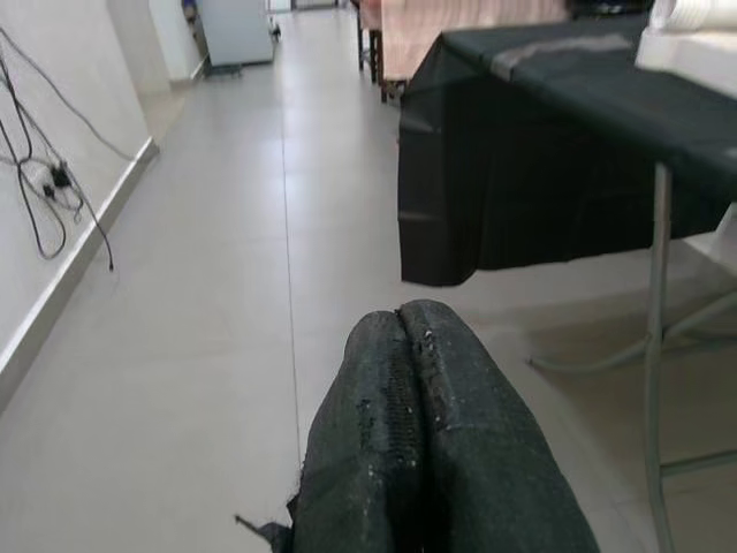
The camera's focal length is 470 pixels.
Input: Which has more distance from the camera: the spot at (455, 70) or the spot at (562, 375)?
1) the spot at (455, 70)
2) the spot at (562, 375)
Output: 2) the spot at (562, 375)
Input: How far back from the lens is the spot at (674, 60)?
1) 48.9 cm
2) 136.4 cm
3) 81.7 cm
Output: 1) 48.9 cm
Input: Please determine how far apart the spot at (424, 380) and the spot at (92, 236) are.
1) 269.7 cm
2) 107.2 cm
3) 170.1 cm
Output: 3) 170.1 cm
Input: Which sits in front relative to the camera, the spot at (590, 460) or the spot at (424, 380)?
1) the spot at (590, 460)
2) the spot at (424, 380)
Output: 2) the spot at (424, 380)
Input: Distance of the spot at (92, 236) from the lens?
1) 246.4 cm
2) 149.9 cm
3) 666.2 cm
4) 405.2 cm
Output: 2) 149.9 cm
